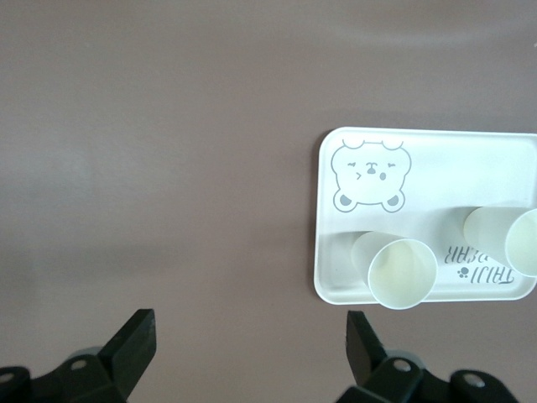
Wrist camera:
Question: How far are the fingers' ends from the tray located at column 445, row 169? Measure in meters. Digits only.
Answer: 0.357

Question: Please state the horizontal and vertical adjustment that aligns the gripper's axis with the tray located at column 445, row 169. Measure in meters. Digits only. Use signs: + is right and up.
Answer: (0.232, 0.086)

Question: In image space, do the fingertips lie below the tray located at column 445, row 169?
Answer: yes

